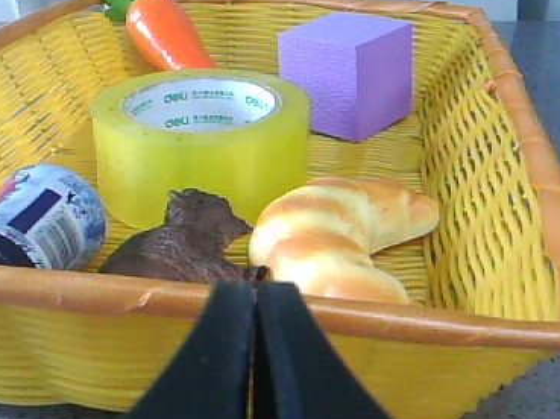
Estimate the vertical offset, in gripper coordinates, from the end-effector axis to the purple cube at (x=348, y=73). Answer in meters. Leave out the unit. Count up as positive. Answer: -0.037
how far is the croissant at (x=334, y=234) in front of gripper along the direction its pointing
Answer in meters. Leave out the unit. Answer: 0.165
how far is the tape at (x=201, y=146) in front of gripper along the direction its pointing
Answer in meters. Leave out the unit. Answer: 0.208
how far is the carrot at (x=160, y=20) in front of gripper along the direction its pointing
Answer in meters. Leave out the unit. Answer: 0.405
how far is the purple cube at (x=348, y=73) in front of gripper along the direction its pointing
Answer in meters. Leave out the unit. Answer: 0.321
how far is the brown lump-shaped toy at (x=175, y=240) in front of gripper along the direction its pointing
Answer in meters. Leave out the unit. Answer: 0.161
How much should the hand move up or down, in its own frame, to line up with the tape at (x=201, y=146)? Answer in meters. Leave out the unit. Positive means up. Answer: -0.041
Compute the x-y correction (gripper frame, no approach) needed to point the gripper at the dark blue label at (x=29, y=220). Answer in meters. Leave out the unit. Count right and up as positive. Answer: -0.087, -0.050
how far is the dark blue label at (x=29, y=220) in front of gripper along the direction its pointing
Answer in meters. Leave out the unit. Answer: 0.154
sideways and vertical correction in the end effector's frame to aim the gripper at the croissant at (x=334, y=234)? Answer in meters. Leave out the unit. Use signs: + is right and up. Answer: 0.028, -0.062
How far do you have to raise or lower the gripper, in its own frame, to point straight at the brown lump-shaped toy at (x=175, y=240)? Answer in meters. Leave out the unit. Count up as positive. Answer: -0.062
